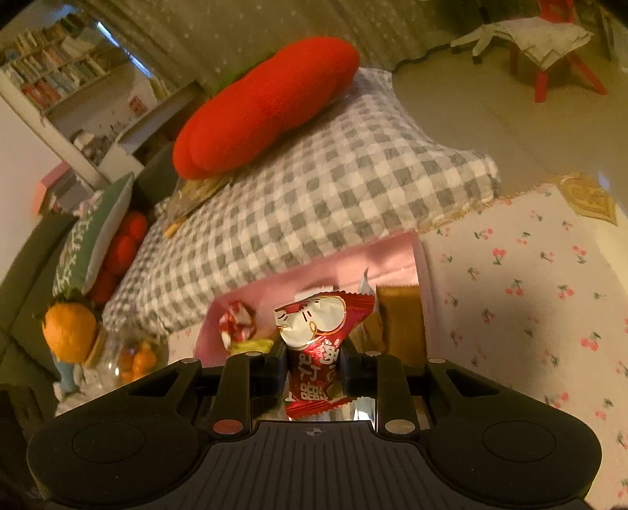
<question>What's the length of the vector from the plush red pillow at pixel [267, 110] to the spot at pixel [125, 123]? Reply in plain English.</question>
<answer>1.873 meters</answer>
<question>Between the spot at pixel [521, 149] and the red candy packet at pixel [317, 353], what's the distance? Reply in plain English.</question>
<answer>I get 0.892 meters.</answer>
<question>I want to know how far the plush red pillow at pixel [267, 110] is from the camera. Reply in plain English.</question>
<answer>It's about 0.342 meters away.</answer>
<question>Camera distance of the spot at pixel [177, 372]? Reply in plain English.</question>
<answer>Close to 0.080 meters.</answer>
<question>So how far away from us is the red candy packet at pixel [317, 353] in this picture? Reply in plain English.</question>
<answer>Close to 0.119 meters.</answer>
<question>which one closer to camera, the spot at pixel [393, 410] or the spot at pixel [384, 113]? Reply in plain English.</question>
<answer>The spot at pixel [393, 410] is closer.</answer>
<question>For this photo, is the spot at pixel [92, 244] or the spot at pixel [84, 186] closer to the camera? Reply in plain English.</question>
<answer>The closer one is the spot at pixel [92, 244].</answer>
